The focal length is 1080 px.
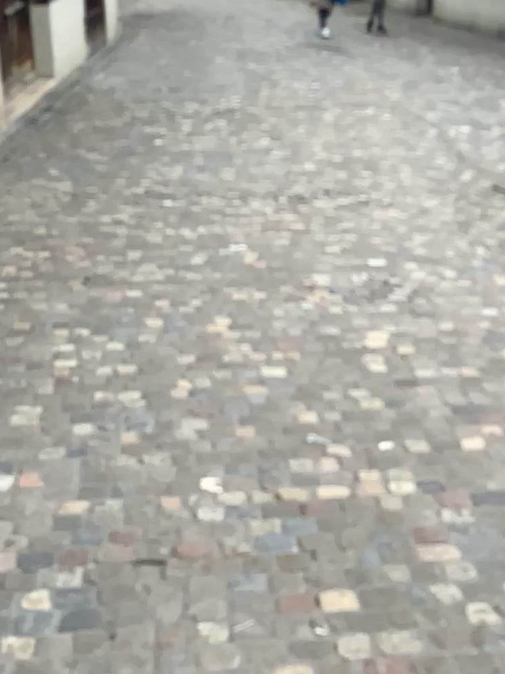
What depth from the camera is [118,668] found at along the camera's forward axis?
2.42 meters

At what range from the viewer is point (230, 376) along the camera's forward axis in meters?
4.22

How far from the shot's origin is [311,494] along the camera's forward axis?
3.26 m

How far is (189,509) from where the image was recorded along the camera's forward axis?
3.17 metres

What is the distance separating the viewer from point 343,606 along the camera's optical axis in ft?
8.69

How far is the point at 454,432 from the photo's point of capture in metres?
3.69

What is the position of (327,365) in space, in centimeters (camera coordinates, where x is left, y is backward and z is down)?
(-30, -431, 12)

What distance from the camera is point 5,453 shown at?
3.55 metres

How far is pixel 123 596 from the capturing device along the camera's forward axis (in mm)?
2716

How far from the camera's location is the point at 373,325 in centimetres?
475
